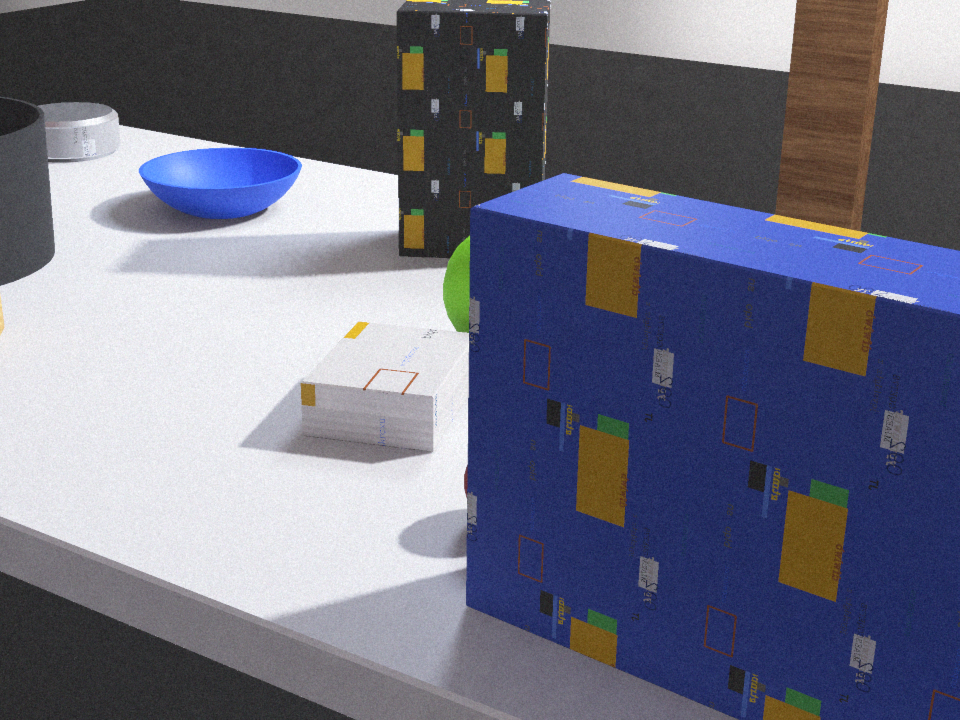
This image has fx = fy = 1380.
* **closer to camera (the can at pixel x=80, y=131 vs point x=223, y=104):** The can at pixel x=80, y=131.
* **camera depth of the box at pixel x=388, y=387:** 67.4 cm.
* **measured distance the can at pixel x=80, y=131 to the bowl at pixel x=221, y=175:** 16.0 cm.
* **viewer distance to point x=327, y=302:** 86.9 cm.
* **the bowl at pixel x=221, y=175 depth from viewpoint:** 109.2 cm.
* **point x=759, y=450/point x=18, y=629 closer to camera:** Point x=759, y=450.
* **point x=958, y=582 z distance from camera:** 41.9 cm.
